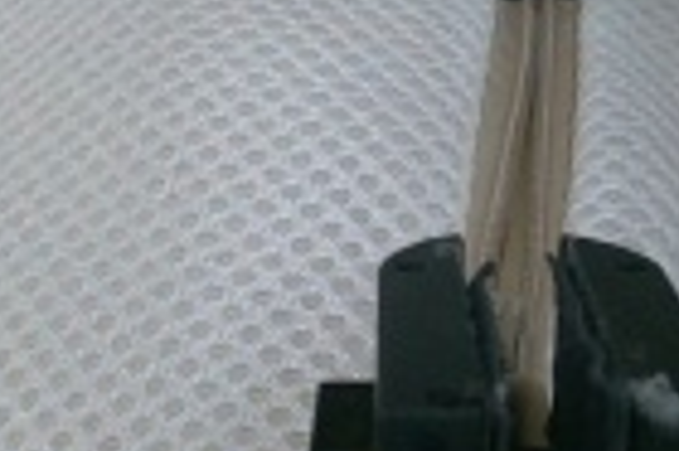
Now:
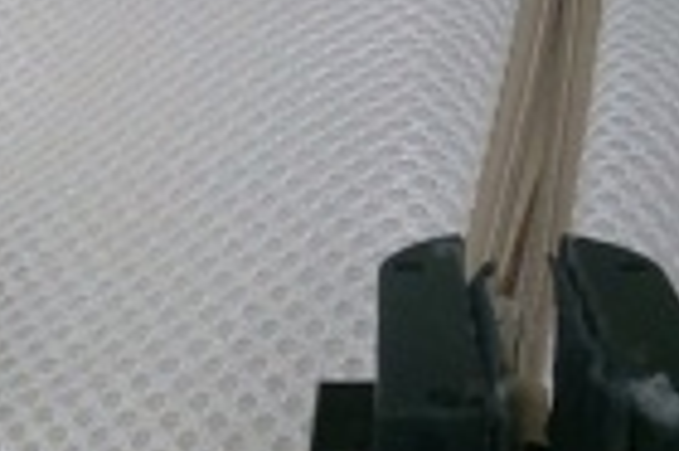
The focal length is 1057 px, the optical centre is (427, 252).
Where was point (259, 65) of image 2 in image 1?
[153, 233]
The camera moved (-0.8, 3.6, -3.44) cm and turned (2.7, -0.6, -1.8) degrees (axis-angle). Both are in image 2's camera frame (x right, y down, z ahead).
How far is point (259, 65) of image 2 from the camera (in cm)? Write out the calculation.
Same point in image 1: (153, 233)
Lens distortion: small
Corrected for the turn = (153, 233) rotated by (-2.7, 0.6, 1.8) degrees = (165, 274)
Parallax in y = 274 - 65 = 209 px
Pixels from centre = 274 - 252 = 22 px
Depth = (focal length * move down - pixels from centre * move ahead) / parallax = (1057 * 3.6 - 22 * (-3.44)) / 209 = (3805.2 - (-75.68)) / 209 = 3880.88 / 209 = 18.6 cm
